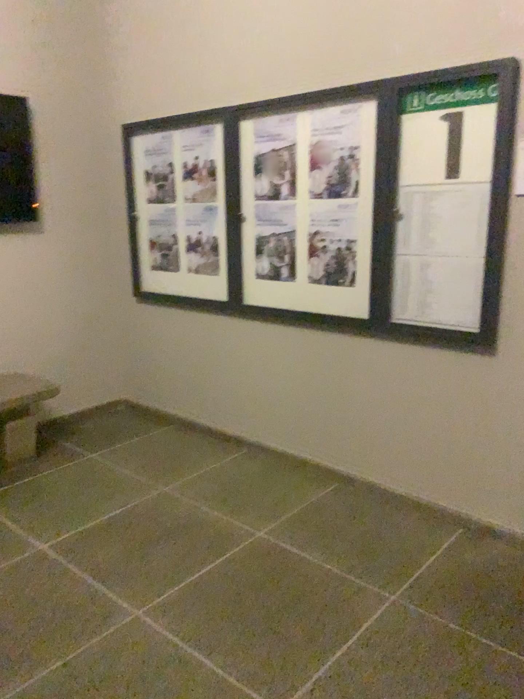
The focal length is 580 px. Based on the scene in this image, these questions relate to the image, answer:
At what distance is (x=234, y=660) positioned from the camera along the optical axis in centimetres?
189

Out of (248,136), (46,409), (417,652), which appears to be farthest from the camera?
(46,409)

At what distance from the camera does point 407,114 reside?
8.34 ft

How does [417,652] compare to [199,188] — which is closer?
[417,652]

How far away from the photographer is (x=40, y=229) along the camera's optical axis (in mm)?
3705

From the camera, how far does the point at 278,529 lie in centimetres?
263

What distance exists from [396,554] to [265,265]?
5.50 ft

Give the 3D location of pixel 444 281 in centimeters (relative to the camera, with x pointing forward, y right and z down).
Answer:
(258, 82, -27)

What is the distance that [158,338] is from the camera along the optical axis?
406 centimetres

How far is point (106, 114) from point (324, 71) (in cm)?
174

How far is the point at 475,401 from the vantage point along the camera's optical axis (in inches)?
101

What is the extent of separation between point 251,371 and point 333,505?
100cm

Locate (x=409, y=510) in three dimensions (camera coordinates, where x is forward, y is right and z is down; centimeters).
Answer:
(279, 71, 81)

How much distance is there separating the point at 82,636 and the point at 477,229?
218 centimetres

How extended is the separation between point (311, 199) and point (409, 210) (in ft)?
1.88

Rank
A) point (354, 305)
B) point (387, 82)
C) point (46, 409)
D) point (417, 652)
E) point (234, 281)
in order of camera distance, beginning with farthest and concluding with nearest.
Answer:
point (46, 409)
point (234, 281)
point (354, 305)
point (387, 82)
point (417, 652)

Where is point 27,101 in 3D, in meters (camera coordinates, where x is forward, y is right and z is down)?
(3.50, -1.41, -1.45)

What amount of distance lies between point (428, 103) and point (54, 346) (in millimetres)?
2754

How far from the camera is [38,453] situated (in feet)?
11.4

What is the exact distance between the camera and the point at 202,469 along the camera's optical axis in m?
3.23

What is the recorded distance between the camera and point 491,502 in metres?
2.60

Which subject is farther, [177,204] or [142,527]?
[177,204]

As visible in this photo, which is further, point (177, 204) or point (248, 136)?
point (177, 204)
